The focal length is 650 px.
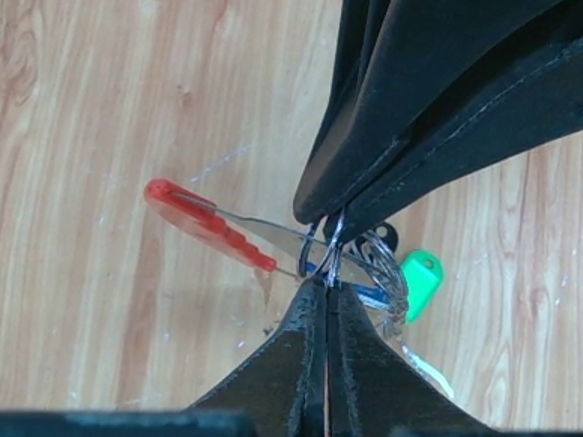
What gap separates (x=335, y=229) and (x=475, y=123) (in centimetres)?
5.0

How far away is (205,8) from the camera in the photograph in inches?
15.16

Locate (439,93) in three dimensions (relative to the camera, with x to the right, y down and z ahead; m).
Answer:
(0.025, -0.021, 0.107)

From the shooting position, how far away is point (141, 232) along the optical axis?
0.36m

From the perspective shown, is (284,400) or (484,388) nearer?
(284,400)

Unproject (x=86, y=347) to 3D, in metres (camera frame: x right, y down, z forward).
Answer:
(-0.109, 0.069, 0.354)

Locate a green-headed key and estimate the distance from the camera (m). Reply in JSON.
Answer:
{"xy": [424, 278], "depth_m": 0.327}

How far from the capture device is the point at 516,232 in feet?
1.12

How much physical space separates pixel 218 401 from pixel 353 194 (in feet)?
0.23

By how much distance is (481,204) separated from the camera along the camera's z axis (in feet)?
1.14

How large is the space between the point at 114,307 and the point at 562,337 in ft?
0.78

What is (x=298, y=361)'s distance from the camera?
0.10 metres

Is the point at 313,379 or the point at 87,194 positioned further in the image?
the point at 87,194

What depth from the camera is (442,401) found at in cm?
8.2

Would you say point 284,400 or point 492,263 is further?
point 492,263

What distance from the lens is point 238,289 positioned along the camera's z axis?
351 mm

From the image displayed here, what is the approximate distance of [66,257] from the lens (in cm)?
36.5

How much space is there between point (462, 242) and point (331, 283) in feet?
0.72
